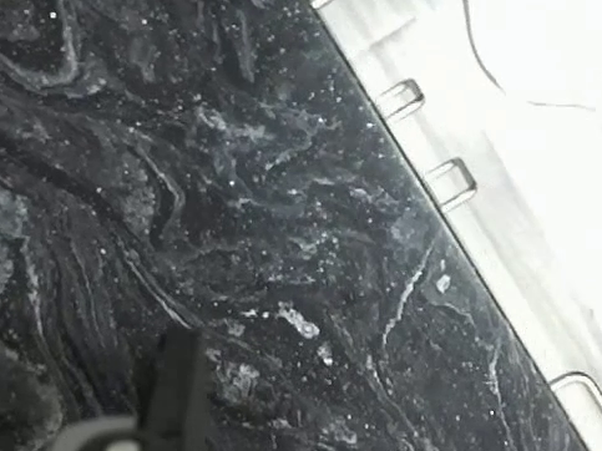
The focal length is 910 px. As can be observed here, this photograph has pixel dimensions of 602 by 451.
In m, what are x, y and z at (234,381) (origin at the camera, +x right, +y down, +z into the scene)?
(-0.035, 0.084, 0.484)

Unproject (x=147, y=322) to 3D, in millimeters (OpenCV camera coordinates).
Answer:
(-81, 51, 476)

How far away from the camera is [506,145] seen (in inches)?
51.25

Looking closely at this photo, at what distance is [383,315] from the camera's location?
0.471 meters

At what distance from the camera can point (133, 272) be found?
1.535ft

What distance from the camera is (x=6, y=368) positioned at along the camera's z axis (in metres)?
0.487

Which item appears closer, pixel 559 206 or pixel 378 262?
pixel 378 262

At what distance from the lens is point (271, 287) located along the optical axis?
1.535 ft

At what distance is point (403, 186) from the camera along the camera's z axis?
45.1 cm

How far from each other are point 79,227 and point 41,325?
60 mm

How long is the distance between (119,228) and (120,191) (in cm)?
2.0

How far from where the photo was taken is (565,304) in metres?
1.369

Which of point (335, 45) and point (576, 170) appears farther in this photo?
point (576, 170)

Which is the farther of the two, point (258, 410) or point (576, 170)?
point (576, 170)

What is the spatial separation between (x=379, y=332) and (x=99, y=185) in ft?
0.530

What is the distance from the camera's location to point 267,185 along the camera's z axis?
452mm

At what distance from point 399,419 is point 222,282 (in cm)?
12.1

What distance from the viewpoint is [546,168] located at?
1311 mm

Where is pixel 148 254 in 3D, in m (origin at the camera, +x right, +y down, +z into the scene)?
(-0.078, 0.015, 0.465)

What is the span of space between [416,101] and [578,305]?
39.5 centimetres

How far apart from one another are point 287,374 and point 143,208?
11.6 cm
